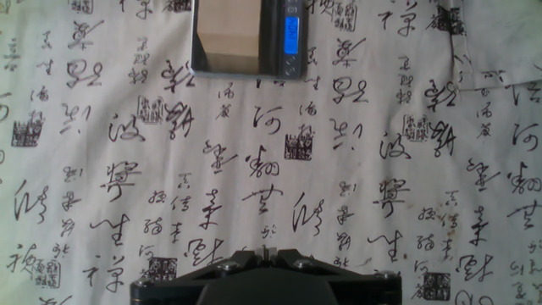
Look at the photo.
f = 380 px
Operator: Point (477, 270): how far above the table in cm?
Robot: It's 0.0 cm up.
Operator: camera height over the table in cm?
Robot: The camera is at 42.7 cm.
